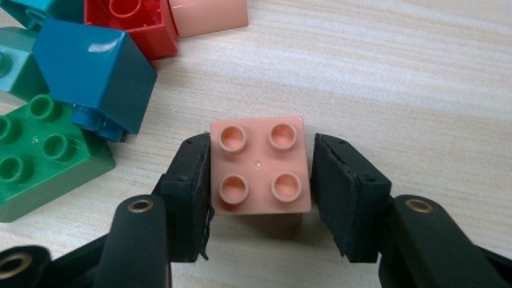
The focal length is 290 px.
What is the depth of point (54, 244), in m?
0.11
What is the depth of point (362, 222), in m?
0.07
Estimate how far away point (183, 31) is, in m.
0.13
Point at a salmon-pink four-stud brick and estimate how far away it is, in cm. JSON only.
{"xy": [259, 158], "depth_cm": 9.0}
